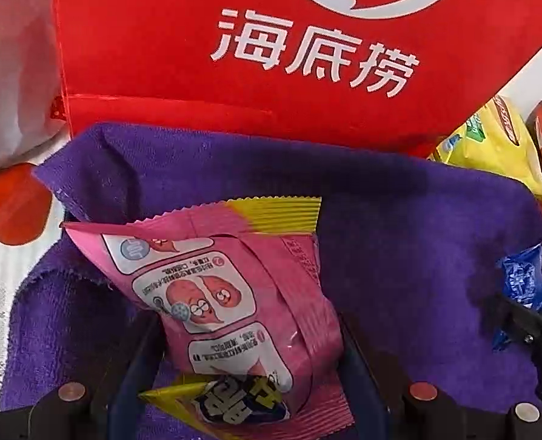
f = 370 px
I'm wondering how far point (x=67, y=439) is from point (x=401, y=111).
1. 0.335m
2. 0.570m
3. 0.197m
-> 3
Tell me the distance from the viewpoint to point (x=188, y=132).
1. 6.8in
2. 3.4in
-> 1
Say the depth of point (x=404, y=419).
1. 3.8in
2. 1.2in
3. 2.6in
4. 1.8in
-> 3
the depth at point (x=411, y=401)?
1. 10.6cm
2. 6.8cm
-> 2
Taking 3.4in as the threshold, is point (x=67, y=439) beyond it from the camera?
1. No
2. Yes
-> 1
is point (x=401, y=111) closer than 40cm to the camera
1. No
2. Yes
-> 2
